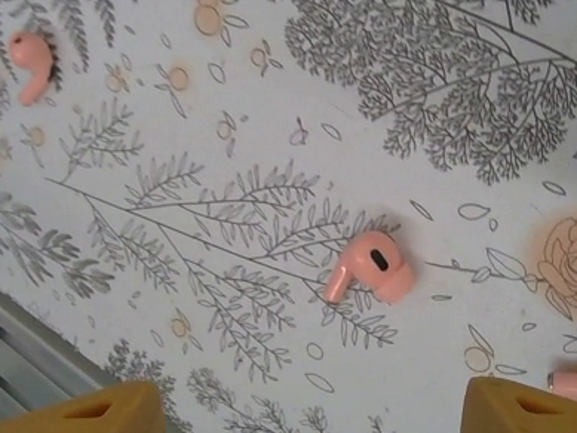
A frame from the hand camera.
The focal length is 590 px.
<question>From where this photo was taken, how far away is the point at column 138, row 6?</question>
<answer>213mm.</answer>
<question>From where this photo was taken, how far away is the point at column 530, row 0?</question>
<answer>142mm.</answer>
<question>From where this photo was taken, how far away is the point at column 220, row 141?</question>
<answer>205mm.</answer>
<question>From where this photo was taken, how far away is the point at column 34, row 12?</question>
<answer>245mm.</answer>
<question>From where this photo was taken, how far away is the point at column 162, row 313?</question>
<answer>239mm.</answer>
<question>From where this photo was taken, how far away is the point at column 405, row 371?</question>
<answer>183mm.</answer>
